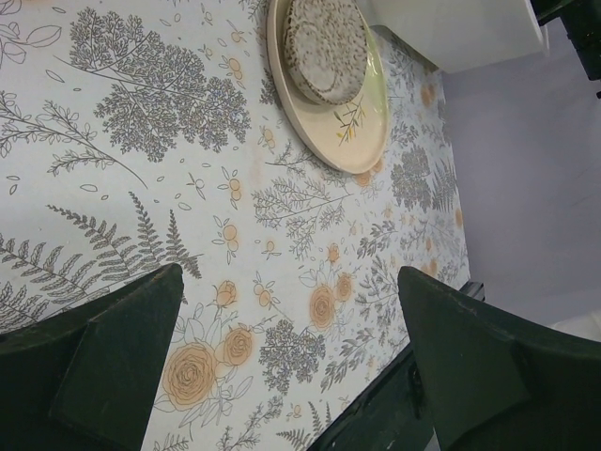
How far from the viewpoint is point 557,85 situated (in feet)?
2.042

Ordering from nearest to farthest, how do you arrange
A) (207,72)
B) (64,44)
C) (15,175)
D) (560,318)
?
(15,175), (64,44), (207,72), (560,318)

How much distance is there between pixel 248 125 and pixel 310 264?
0.439 feet

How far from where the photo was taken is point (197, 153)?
0.830 feet

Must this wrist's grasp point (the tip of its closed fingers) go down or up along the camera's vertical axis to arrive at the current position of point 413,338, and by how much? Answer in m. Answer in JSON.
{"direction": "down", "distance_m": 0.021}

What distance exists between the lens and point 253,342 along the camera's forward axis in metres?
0.277

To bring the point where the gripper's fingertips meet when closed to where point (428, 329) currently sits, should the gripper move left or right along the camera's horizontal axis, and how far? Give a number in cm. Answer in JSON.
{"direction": "right", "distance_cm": 4.4}

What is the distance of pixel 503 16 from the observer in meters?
0.437

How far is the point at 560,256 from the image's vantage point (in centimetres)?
67.4

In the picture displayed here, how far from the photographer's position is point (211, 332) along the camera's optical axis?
9.83 inches

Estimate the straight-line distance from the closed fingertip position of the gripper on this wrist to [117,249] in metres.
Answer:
0.113

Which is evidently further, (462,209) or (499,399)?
(462,209)

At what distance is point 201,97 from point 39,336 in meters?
0.219

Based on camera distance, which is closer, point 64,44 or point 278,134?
point 64,44

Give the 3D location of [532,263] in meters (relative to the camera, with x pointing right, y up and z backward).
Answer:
(0.463, -0.067, -0.704)

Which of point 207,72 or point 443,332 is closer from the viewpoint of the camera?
point 443,332

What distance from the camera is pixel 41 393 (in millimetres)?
67

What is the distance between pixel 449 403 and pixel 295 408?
232 mm

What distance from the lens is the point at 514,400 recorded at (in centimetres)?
7.2

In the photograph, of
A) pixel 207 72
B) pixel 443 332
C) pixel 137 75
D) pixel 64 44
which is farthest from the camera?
pixel 207 72

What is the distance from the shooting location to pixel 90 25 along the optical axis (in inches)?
8.06

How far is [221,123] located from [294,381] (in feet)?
0.707

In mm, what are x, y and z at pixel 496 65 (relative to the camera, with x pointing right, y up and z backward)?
(374, 301, -671)

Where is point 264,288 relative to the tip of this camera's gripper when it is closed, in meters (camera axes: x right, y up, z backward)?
(-0.021, -0.029, -0.142)

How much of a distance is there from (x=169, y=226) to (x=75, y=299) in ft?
0.221

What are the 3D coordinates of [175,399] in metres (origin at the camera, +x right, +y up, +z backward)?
(-0.073, -0.105, -0.225)

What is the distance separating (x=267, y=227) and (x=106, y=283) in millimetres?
132
